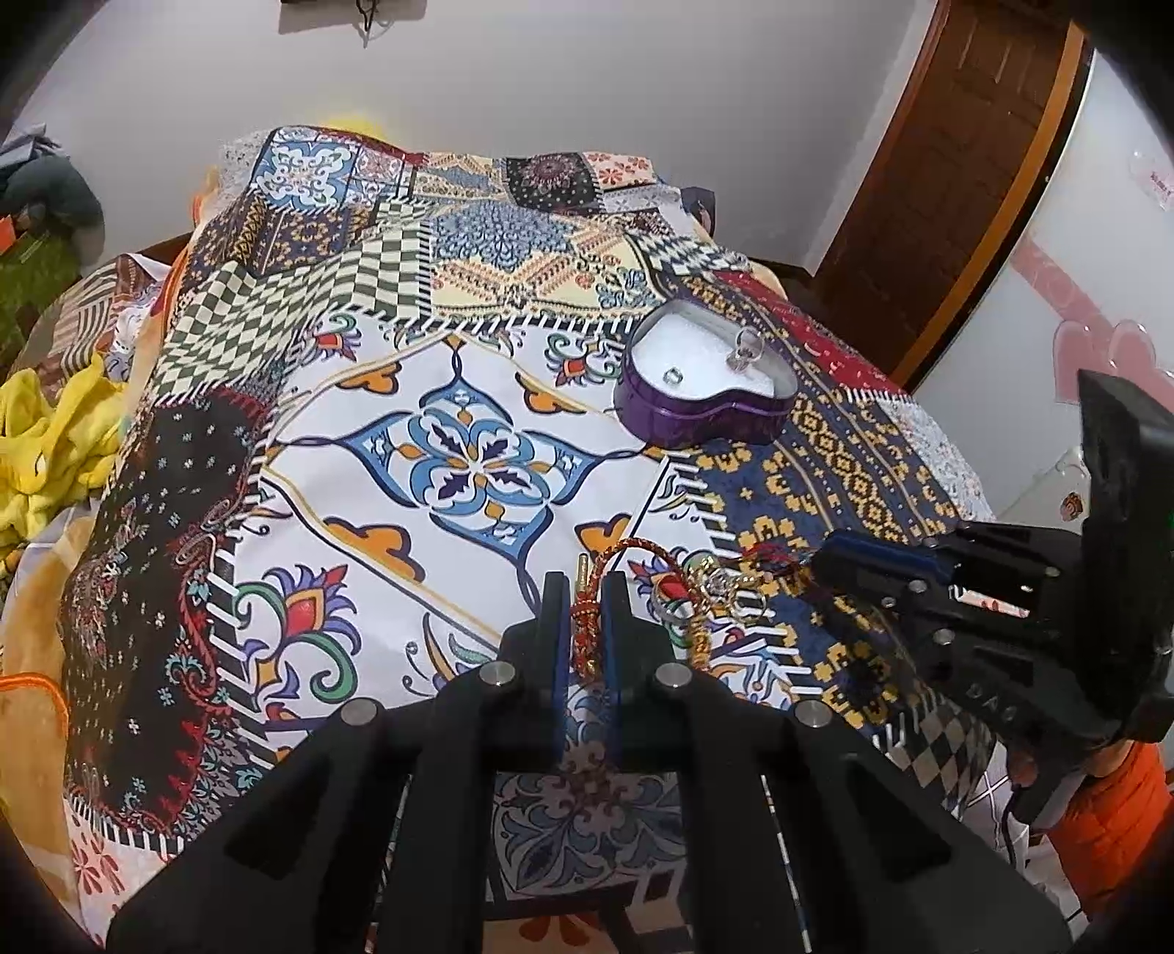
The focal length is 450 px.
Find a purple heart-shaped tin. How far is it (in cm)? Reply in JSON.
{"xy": [705, 395], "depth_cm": 21.1}
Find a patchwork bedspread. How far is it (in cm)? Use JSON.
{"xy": [456, 469], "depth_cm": 18.3}
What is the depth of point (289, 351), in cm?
20.6
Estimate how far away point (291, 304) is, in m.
0.246
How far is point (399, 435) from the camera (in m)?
0.174
